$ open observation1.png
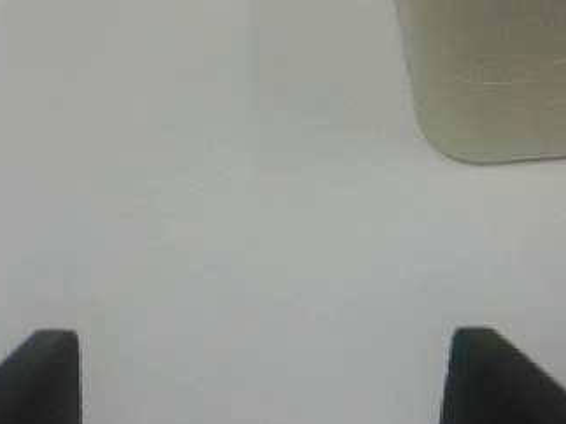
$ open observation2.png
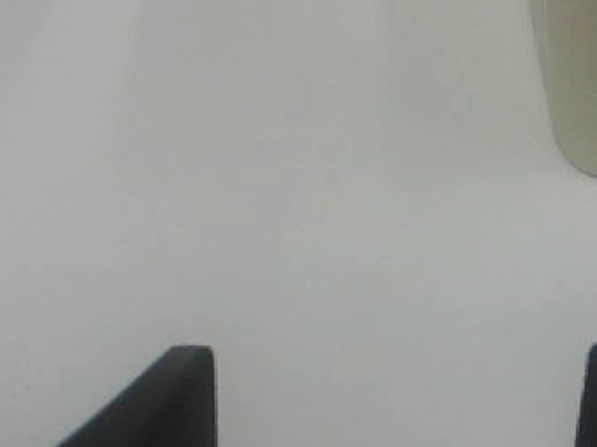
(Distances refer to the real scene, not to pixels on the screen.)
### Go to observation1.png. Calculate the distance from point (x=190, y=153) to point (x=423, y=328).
14 centimetres

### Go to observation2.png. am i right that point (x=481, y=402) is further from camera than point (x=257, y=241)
nope

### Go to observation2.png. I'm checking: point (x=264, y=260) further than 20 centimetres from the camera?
yep

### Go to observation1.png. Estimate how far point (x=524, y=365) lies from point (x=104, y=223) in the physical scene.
31 centimetres

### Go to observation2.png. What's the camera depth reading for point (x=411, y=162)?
41 centimetres

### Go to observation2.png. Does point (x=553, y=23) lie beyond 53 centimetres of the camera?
nope

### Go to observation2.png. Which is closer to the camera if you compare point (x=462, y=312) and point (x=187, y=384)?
point (x=187, y=384)

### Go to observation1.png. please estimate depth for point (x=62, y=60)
46 centimetres

